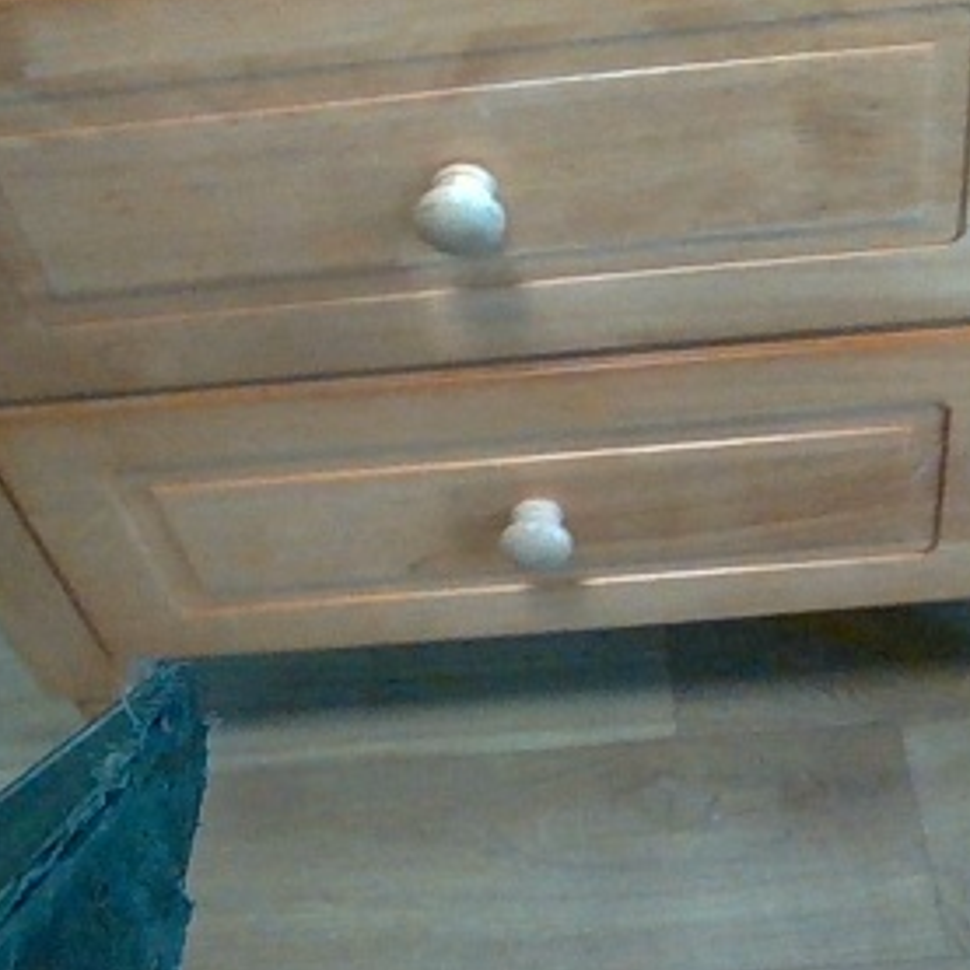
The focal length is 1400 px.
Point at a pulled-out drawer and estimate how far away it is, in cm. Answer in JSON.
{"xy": [852, 467], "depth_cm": 49.3}
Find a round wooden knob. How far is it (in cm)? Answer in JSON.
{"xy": [463, 211], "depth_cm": 38.9}
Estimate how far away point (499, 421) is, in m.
0.472
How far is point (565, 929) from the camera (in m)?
0.581
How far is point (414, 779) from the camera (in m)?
0.637
